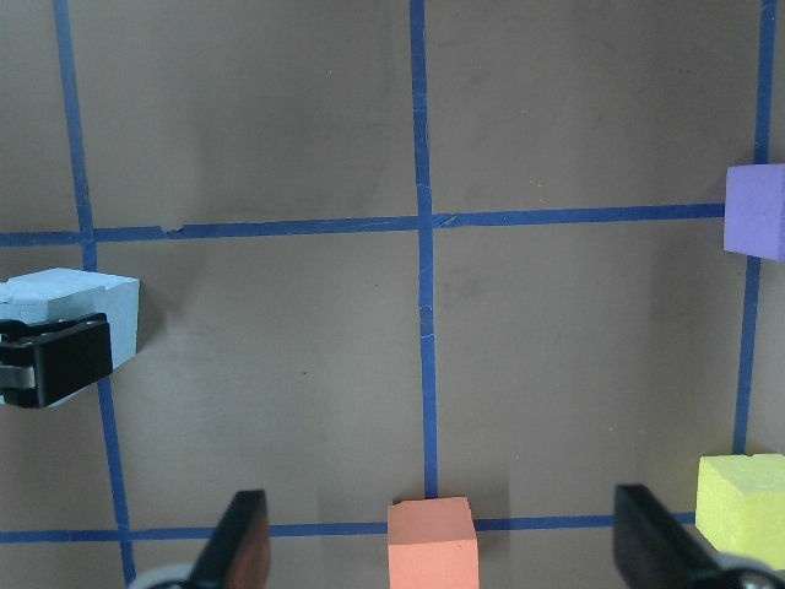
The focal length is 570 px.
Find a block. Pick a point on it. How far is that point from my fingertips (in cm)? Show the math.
Where the fingertips would meet: pixel (436, 500), depth ≈ 16.0 cm
Block: pixel (432, 536), depth ≈ 39.0 cm
Ahead = object depth − fingertip depth = 39.0 − 16.0 = 23.0 cm
Right of the fingertips ≈ 1.4 cm
Down from the fingertips ≈ 10.8 cm
Total distance = √(ahead² + right² + down²) = √(23.0² + 1.4² + 10.8²) = 25.4 cm
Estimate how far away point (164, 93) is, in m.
0.393
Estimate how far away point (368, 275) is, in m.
0.414
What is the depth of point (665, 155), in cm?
39.6
